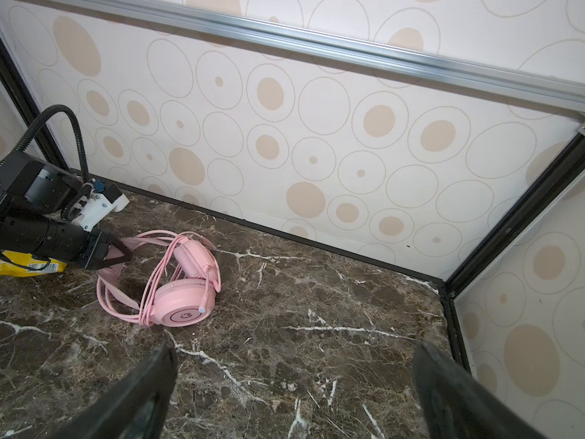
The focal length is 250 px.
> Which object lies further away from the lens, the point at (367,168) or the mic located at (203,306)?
The point at (367,168)
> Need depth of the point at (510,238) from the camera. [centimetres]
Approx. 50.3 cm
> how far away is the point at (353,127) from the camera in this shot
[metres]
Approx. 0.492 m
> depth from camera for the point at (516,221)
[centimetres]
Approx. 48.5 cm
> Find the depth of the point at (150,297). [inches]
Approx. 15.8 in
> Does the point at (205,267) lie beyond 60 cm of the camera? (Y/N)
N
